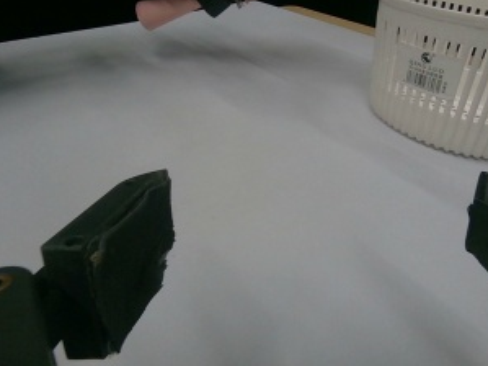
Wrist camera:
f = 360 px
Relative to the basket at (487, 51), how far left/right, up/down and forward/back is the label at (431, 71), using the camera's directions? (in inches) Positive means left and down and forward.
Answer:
(0.9, 0.2, 1.1)
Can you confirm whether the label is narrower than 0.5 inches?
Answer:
no
